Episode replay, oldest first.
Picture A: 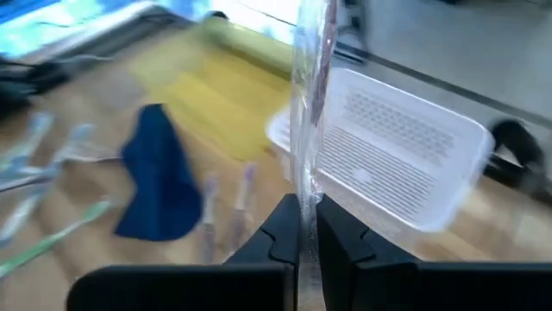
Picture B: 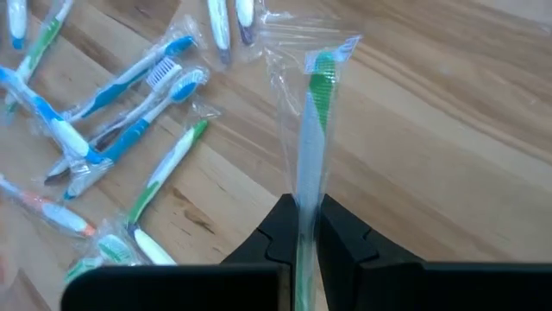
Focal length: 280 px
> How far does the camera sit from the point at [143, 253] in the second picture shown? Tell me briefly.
Close to 22.2 cm.
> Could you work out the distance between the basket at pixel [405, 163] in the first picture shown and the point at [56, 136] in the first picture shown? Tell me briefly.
52.9 cm or so.
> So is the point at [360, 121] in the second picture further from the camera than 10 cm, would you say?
yes
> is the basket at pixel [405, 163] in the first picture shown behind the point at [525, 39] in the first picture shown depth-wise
no
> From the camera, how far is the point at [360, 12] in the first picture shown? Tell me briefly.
172.8 cm or so.
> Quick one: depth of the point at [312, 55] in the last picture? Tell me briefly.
19.1 cm or so.
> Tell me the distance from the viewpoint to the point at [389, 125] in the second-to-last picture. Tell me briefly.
Depth: 36.8 cm.
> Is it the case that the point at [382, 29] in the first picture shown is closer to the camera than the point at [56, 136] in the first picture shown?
no
